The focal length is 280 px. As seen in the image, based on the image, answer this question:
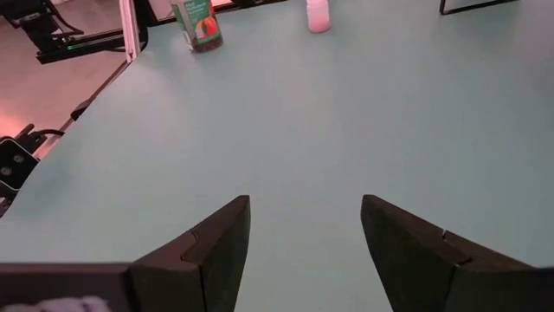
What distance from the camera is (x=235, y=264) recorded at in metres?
0.083

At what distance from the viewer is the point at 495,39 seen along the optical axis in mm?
329

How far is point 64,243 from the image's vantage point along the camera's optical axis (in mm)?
229

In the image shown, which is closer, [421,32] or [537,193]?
[537,193]

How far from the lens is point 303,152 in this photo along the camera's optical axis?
25.3 centimetres

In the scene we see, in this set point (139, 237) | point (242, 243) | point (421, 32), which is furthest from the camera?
point (421, 32)

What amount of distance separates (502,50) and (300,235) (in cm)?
31.4

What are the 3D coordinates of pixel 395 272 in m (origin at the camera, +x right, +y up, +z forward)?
(0.034, -0.033, 0.081)

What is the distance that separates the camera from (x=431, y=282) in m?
0.065

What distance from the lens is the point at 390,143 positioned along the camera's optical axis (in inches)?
9.46

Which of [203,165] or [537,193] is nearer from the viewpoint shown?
[537,193]

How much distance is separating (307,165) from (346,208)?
54mm

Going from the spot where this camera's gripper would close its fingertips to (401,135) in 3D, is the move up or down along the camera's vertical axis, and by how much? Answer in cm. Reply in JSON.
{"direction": "up", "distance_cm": 3.8}

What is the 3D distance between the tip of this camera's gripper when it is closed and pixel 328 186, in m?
0.114

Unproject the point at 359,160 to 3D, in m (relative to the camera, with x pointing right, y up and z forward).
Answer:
(0.068, -0.003, 0.233)

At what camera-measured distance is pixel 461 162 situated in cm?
21.1

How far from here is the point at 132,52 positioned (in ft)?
1.774

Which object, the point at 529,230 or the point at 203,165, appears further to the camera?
the point at 203,165

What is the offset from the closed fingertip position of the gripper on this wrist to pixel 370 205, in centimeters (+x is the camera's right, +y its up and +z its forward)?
(2.1, 0.2, -1.2)

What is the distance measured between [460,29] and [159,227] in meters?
0.426

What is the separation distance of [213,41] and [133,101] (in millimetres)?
173

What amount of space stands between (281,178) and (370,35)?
11.27 inches

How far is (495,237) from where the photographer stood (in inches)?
6.59

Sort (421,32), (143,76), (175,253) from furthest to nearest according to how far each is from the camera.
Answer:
(143,76) > (421,32) > (175,253)

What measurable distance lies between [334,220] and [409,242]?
0.412 ft

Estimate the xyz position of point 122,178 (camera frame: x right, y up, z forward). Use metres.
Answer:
(-0.155, -0.020, 0.276)

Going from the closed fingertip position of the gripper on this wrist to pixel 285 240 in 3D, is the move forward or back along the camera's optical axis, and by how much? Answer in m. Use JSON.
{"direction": "forward", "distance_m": 0.084}
